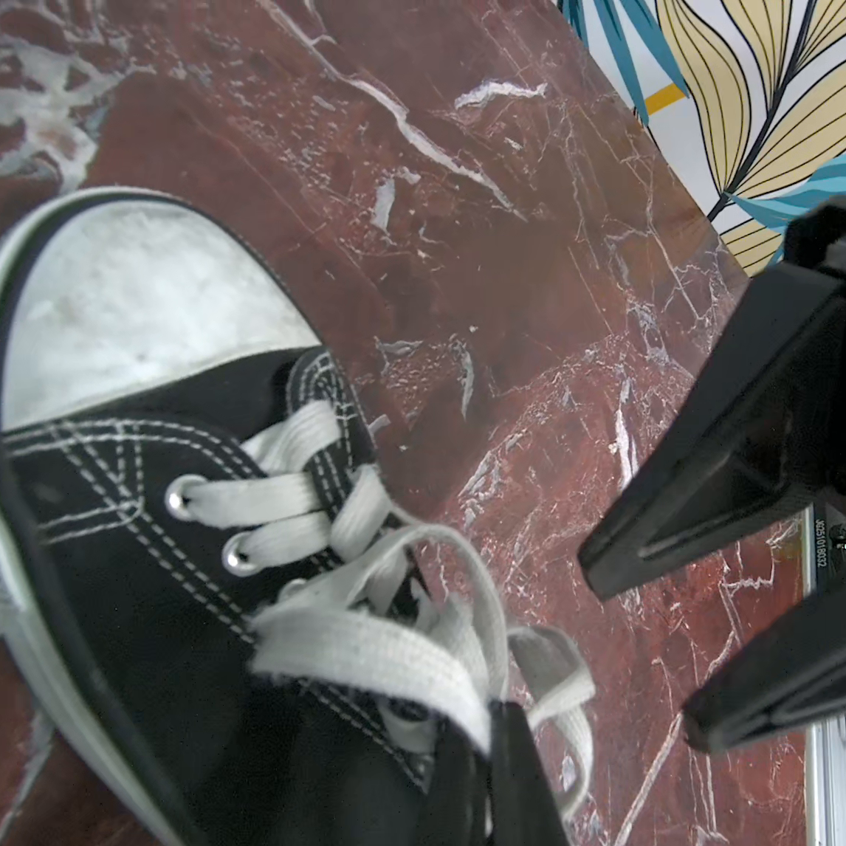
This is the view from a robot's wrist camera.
> Suppose a robot must pull the sneaker, not push it, so it lines up with the image centre. Which side of the sneaker should the gripper hold, left or right?
right
> If you ran np.flipud on the photo, which side would the sneaker appear on, left or right?
left
> When a scanner sweeps this picture from top to bottom, does it reach the scuffed white toe cap at (149, 300) later than the sneaker?
no
